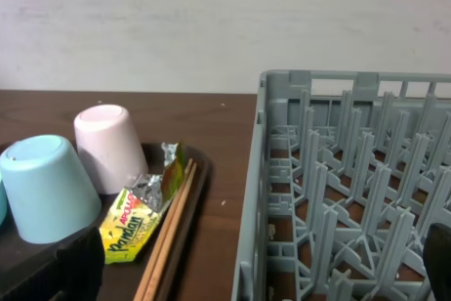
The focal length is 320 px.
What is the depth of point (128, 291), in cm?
25.8
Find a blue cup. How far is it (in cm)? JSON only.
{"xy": [55, 202], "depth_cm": 28.6}
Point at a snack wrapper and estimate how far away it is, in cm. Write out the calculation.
Pixel: (142, 202)
Edge pixels: (121, 190), (162, 215)
Apparent size = √((162 − 121)² + (215 − 190)²) = 48 px
Physical size ≈ 4.7 cm
Distance = focal length × physical size ÷ apparent size = 320 × 4.7 ÷ 48 = 31.3 cm
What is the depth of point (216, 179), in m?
0.389
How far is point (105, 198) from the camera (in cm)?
34.9
